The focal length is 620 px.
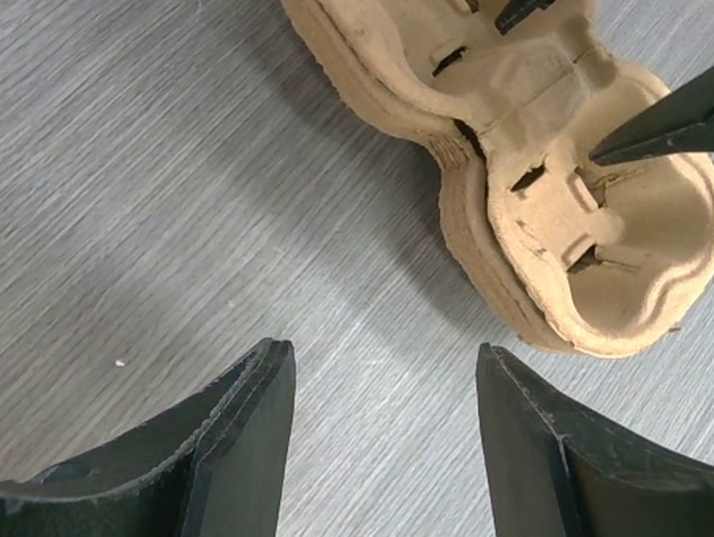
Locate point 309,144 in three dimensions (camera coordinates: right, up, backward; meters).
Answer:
(-0.021, 0.055, -0.282)

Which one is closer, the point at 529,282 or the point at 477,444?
the point at 529,282

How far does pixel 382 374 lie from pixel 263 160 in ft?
0.360

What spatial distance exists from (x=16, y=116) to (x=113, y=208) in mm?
49

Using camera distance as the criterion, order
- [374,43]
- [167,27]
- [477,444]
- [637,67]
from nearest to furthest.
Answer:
[374,43], [637,67], [167,27], [477,444]

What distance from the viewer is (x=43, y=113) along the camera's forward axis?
25.3 cm

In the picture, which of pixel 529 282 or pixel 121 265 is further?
pixel 121 265

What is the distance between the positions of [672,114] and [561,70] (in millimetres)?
51

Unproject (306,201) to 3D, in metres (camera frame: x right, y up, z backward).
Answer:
(-0.022, 0.030, -0.280)

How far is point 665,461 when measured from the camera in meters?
0.075

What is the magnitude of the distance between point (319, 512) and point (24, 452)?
0.120 metres

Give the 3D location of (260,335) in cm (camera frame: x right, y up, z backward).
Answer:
(-4.1, -2.9, -27.1)

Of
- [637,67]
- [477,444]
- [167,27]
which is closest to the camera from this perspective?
[637,67]

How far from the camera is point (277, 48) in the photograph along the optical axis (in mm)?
281

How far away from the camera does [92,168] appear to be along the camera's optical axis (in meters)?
0.256

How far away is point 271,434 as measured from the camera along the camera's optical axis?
0.405ft

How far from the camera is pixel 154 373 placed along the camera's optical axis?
0.258 metres

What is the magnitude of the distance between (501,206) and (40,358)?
0.185 meters

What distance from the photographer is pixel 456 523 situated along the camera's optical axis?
11.48 inches

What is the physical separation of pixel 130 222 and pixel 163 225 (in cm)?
1.3

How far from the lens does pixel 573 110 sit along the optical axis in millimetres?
232

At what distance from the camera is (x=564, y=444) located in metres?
0.083

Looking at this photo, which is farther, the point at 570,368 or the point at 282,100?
the point at 570,368
